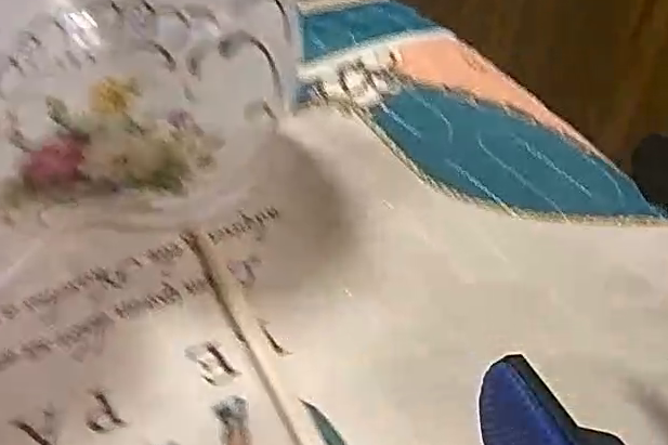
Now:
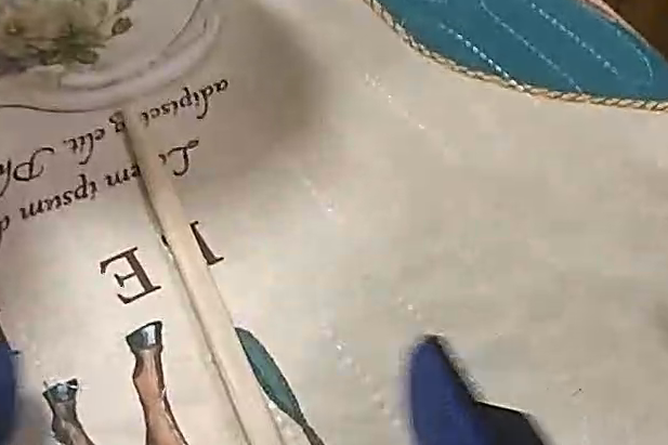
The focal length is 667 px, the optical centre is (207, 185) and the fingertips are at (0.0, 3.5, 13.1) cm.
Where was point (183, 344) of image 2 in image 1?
[260, 415]
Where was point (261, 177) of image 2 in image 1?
[314, 287]
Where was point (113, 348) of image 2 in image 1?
[204, 418]
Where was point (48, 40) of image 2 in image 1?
[146, 171]
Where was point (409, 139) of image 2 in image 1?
[428, 256]
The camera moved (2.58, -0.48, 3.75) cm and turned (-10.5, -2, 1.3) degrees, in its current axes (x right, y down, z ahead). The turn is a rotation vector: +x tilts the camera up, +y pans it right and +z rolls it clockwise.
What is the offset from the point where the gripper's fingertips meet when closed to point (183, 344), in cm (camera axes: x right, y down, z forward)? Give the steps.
Match in image 1: (260, 415)
Lens distortion: small
Corrected for the turn = (260, 415) rotated by (10.5, 2, -1.3) degrees = (284, 284)
Parallax in x = 284 − 183 = 101 px
Pixels from centre = 284 − 207 = 77 px
Depth = (focal length × move right − pixels from centre × move ahead) ÷ parallax = (667 × 2.58 − 77 × 3.75) ÷ 101 = (1720.86 − 288.75) ÷ 101 = 1432.11 ÷ 101 = 14.2 cm
Right of the camera = (x − centre x) × depth ÷ focal length = (183 − 207) × 14.2 ÷ 667 = -0.5 cm
Down from the camera = (y − centre y) × depth ÷ focal length = (344 − 185) × 14.2 ÷ 667 = 3.4 cm
Offset = (right, down, depth) − fingertips = (-0.5, 3.4, 14.2) − (0.0, 3.5, 13.1) = (-0.5, -0.1, 1.1) cm
Would closing now pinch that exact spot? maybe
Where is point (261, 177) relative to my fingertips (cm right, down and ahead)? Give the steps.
Match in image 1: (314, 287)
Lens distortion: small
Corrected for the turn = (314, 287) rotated by (10.5, 2, -1.3) degrees = (338, 162)
Parallax in x = 338 − 261 = 77 px
Pixels from centre = 338 − 207 = 131 px
Depth = (focal length × move right − pixels from centre × move ahead) ÷ parallax = (667 × 2.58 − 131 × 3.75) ÷ 77 = (1720.86 − 491.25) ÷ 77 = 1229.61 ÷ 77 = 16.0 cm
Right of the camera = (x − centre x) × depth ÷ focal length = (261 − 207) × 16.0 ÷ 667 = 1.3 cm
Down from the camera = (y − centre y) × depth ÷ focal length = (177 − 185) × 16.0 ÷ 667 = -0.2 cm
Offset = (right, down, depth) − fingertips = (1.3, -0.2, 16.0) − (0.0, 3.5, 13.1) = (1.3, -3.7, 2.9) cm
Would closing now pinch that exact spot? no
